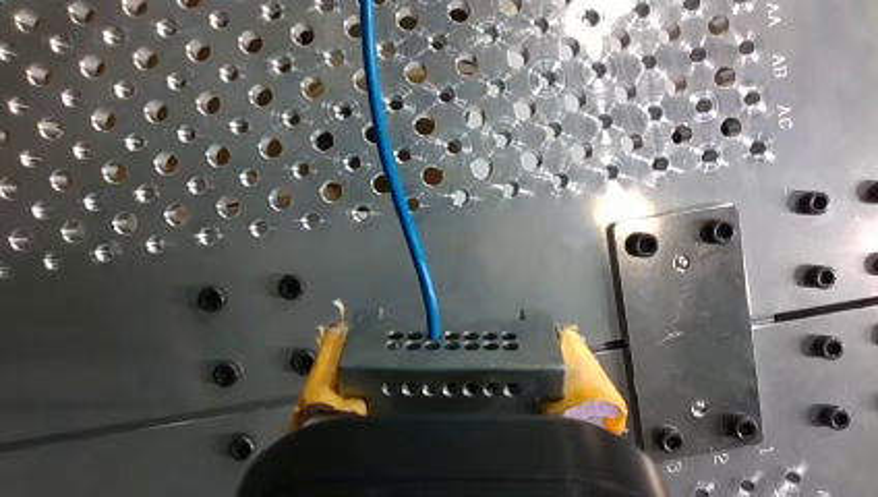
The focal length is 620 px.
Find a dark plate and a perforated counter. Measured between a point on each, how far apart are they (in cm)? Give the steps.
Dark plate: at (684, 319), depth ≈ 25.2 cm
Perforated counter: at (156, 125), depth ≈ 23.9 cm
Difference across the image ≈ 22.0 cm
Depth difference = 25.2 - 23.9 = 1.3 cm
Straight-line distance = √(difference across the image² + depth difference²) = √(22.0² + 1.3²) = 22.0 cm
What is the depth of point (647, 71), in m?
0.25
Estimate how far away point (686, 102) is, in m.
0.25
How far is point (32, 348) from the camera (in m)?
0.24
